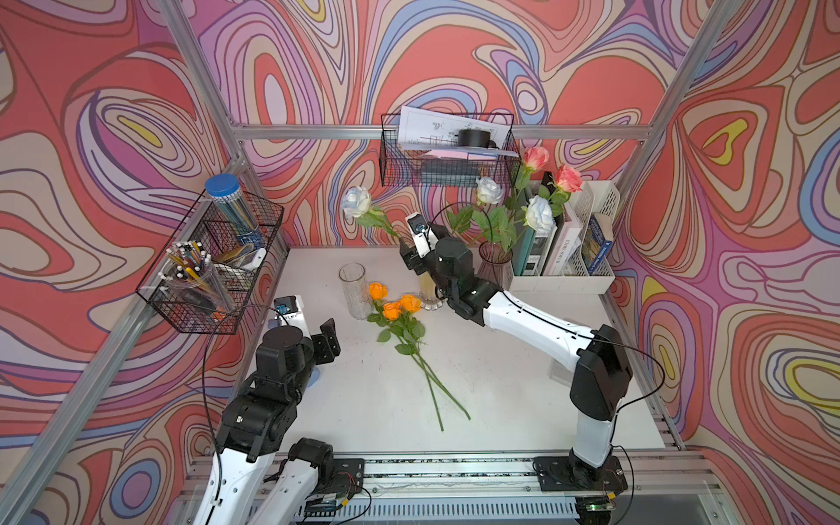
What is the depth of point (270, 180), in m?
1.037
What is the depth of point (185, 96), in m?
0.767
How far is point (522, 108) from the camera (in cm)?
89.2
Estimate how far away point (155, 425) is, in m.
0.667
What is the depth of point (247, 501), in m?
0.423
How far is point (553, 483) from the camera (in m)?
0.735
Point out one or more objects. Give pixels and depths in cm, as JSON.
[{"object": "clear cup of pens", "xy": [189, 269], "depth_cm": 57.5}, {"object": "white printed paper sheets", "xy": [417, 127], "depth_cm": 86.5}, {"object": "blue lid pencil jar", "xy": [225, 188], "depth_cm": 70.3}, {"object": "aluminium base rail", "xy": [394, 491], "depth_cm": 73.4}, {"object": "blue small box", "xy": [595, 248], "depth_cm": 103.0}, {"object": "white book", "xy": [569, 235], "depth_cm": 91.4}]
